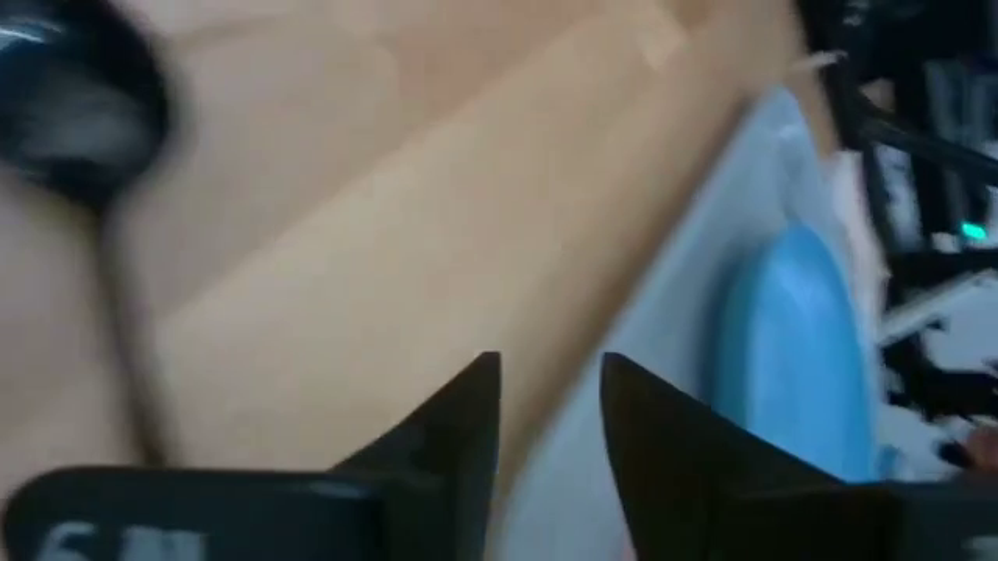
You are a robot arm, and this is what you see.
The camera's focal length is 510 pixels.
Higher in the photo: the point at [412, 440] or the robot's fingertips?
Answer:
the robot's fingertips
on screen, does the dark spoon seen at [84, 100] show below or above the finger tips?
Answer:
above
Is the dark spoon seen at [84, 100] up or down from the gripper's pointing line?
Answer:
up
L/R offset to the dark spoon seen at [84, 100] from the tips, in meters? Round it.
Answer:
0.10 m to the left
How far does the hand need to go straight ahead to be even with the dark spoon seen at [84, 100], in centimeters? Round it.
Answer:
about 2 cm
